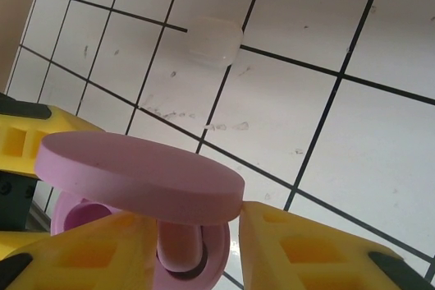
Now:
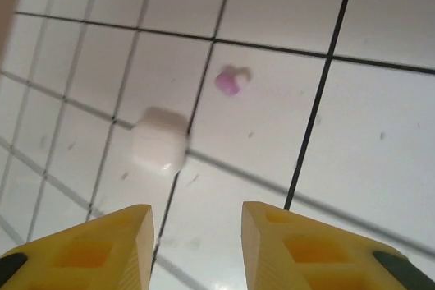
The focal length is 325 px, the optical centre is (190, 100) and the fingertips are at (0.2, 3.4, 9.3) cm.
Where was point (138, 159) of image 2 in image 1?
[191, 56]
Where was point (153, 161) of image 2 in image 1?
[207, 55]
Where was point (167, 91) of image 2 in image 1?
out of view
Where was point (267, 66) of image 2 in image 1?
out of view
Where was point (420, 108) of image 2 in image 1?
out of view
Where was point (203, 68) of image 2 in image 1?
out of view
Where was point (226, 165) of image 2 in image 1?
[279, 56]
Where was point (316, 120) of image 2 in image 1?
[371, 10]
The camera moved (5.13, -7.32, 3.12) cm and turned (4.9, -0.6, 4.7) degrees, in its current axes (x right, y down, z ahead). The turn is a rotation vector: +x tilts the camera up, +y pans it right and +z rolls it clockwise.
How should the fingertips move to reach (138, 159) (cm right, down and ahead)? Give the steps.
Same point in image 1: (191, 56)
Lens distortion: small
Corrected for the turn = (191, 56) rotated by (-4.9, 0.6, -4.7) degrees = (192, 84)
Parallax in y = 84 − 159 = -75 px
Pixels from centre = 84 − 100 = -16 px
Depth = (focal length × move down − pixels from centre × move ahead) ÷ parallax = (325 × (-7.32) − (-16) × 3.12) ÷ (-75) = (-2379 − (-49.92)) ÷ (-75) = -2329.08 ÷ (-75) = 31.1 cm
Right of the camera = (x − centre x) × depth ÷ focal length = (138 − 190) × 31.1 ÷ 325 = -5.0 cm
Down from the camera = (y − centre y) × depth ÷ focal length = (159 − 100) × 31.1 ÷ 325 = 5.6 cm
Offset = (right, down, depth) − fingertips = (-5.0, 5.6, 31.1) − (0.2, 3.4, 9.3) = (-5.2, 2.2, 21.8) cm
Would closing now pinch that exact spot? no
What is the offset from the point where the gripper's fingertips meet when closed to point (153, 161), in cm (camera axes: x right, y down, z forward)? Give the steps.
Same point in image 1: (207, 55)
Lens distortion: small
Corrected for the turn = (207, 55) rotated by (-4.9, 0.6, -4.7) degrees = (208, 82)
Parallax in y = 82 − 161 = -79 px
Pixels from centre = 82 − 100 = -18 px
Depth = (focal length × move down − pixels from centre × move ahead) ÷ parallax = (325 × (-7.32) − (-18) × 3.12) ÷ (-79) = (-2379 − (-56.16)) ÷ (-79) = -2322.84 ÷ (-79) = 29.4 cm
Right of the camera = (x − centre x) × depth ÷ focal length = (153 − 190) × 29.4 ÷ 325 = -3.3 cm
Down from the camera = (y − centre y) × depth ÷ focal length = (161 − 100) × 29.4 ÷ 325 = 5.5 cm
Offset = (right, down, depth) − fingertips = (-3.3, 5.5, 29.4) − (0.2, 3.4, 9.3) = (-3.5, 2.1, 20.1) cm
Would closing now pinch that exact spot? no
